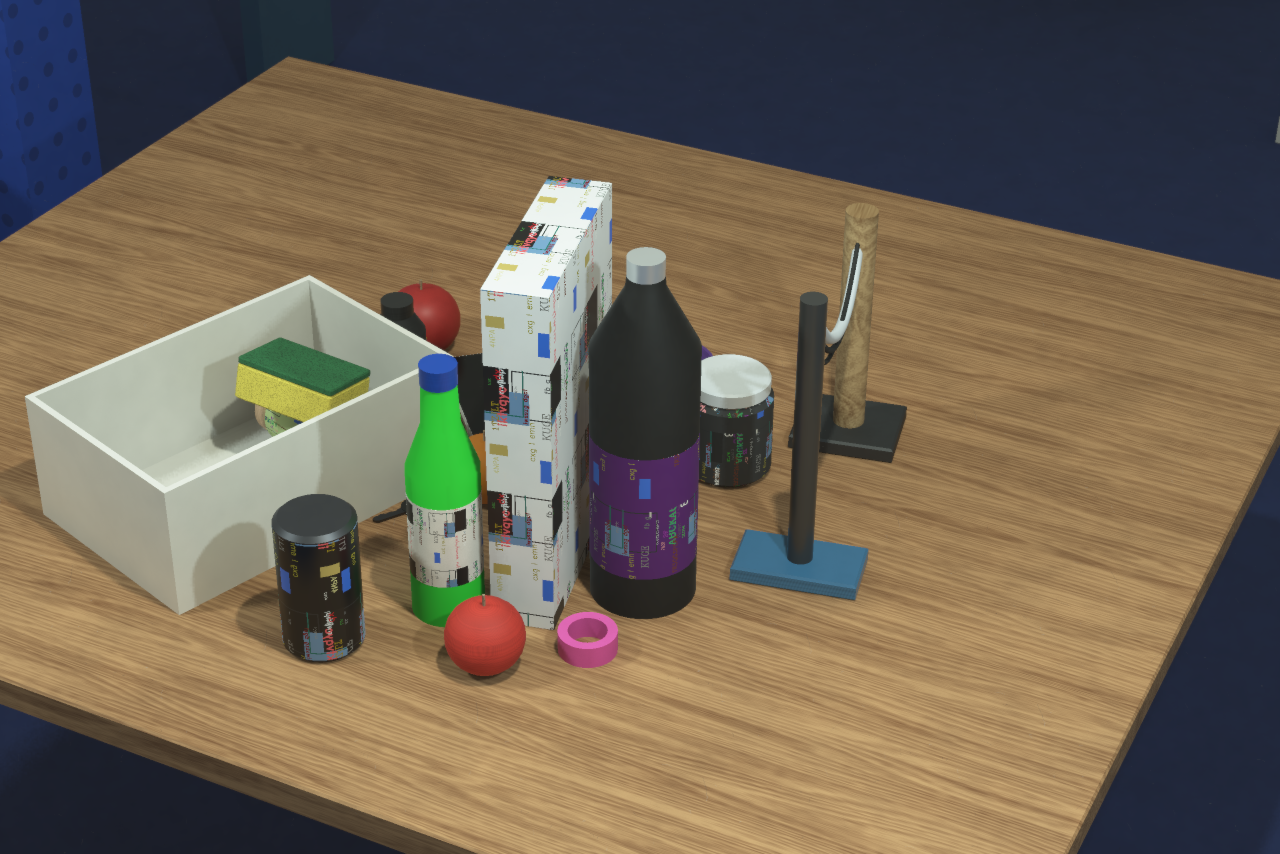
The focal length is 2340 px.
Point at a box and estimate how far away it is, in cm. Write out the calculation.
Position in the image: (543, 393)
Opposite edges: (545, 181), (545, 628)
Size in the image = 628 − 181 = 447 px
Real size ≈ 35.9 cm
Distance from the camera = focal length × real size / size in the image = 2340 × 35.9 / 447 = 187.9 cm
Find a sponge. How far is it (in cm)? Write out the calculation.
Position in the image: (297, 379)
Opposite edges: (238, 360), (349, 400)
Size in the image = √((349 − 238)² + (400 − 360)²) = 118 px
Real size ≈ 10.4 cm
Distance from the camera = focal length × real size / size in the image = 2340 × 10.4 / 118 = 206.2 cm
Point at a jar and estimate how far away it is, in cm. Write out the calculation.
Position in the image: (735, 421)
Opposite edges: (735, 486), (738, 355)
Size in the image = √((738 − 735)² + (486 − 355)²) = 131 px
Real size ≈ 11.5 cm
Distance from the camera = focal length × real size / size in the image = 2340 × 11.5 / 131 = 205.4 cm
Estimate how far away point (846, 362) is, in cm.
208.0
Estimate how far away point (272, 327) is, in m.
2.12
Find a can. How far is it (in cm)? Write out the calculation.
Position in the image: (319, 577)
Opposite edges: (312, 494), (324, 661)
Size in the image = √((324 − 312)² + (661 − 494)²) = 167 px
Real size ≈ 13.4 cm
Distance from the camera = focal length × real size / size in the image = 2340 × 13.4 / 167 = 187.8 cm
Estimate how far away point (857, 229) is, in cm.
200.7
